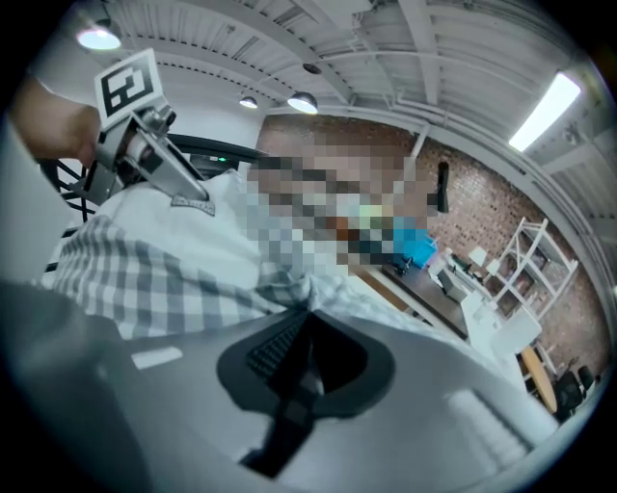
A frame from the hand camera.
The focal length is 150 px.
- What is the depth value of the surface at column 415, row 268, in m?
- roughly 0.718 m
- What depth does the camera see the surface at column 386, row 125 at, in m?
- roughly 2.243 m
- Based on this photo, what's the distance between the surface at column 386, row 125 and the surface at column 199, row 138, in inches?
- roughly 126.8 in
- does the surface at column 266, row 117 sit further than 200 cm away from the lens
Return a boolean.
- true
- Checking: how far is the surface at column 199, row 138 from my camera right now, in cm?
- roughly 47.1 cm
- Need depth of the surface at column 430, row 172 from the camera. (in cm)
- roughly 191.2 cm
